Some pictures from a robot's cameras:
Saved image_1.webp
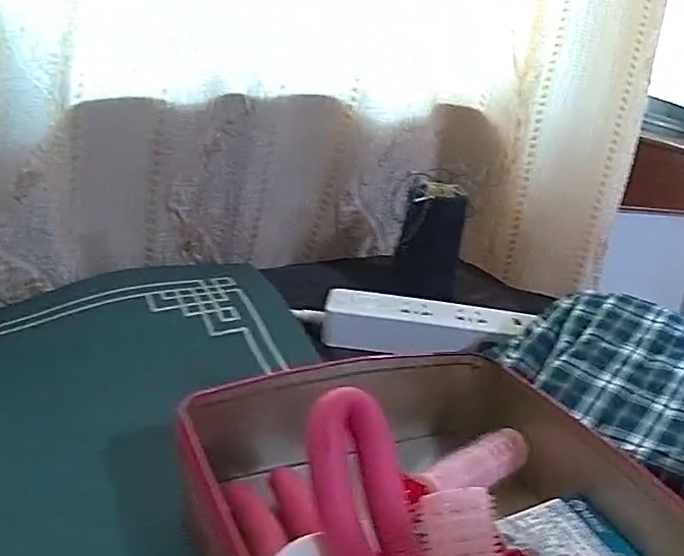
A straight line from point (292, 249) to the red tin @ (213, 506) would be 40.0 cm long.
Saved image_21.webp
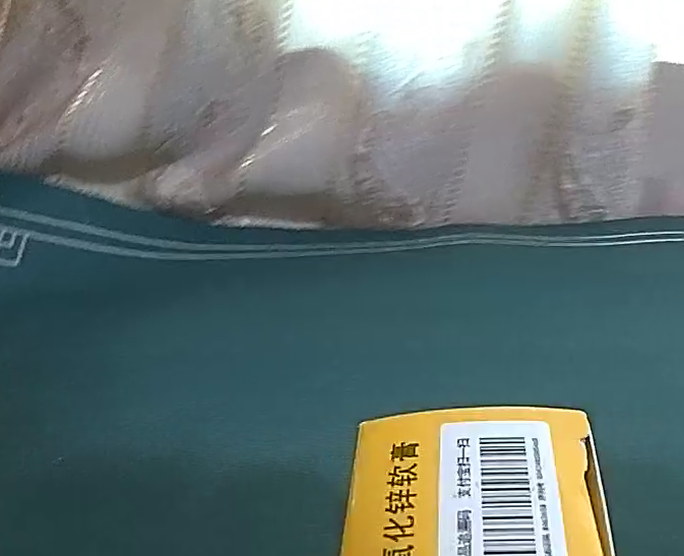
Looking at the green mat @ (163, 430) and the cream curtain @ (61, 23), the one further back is the cream curtain.
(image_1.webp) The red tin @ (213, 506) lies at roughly 21.5 cm from the camera.
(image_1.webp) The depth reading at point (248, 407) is 29.4 cm.
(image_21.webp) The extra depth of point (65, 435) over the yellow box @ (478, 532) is 22.5 cm.
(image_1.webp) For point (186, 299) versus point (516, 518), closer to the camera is point (516, 518).
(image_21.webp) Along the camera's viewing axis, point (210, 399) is 33.5 cm out.
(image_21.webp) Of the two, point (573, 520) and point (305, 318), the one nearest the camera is point (573, 520).
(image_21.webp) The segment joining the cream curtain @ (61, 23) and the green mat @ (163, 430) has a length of 33.9 cm.
